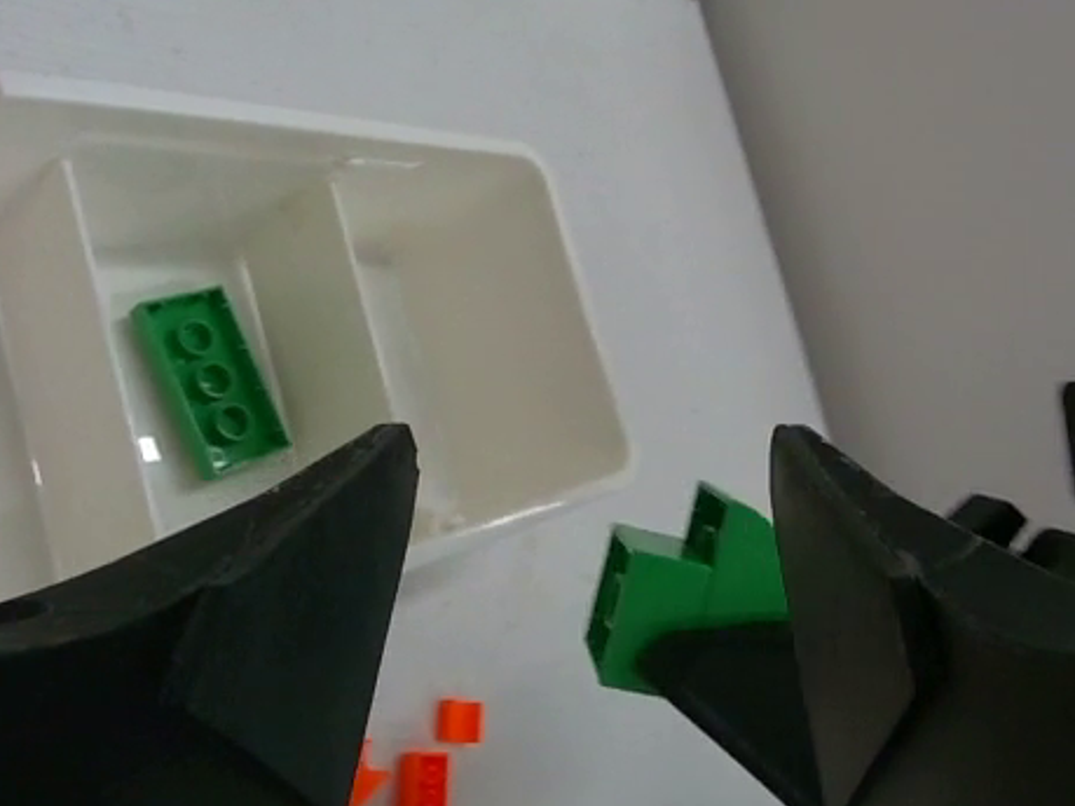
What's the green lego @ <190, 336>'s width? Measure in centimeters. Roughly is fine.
3 cm
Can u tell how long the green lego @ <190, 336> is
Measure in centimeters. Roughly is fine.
6 cm
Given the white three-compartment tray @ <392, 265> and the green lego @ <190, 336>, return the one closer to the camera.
The green lego
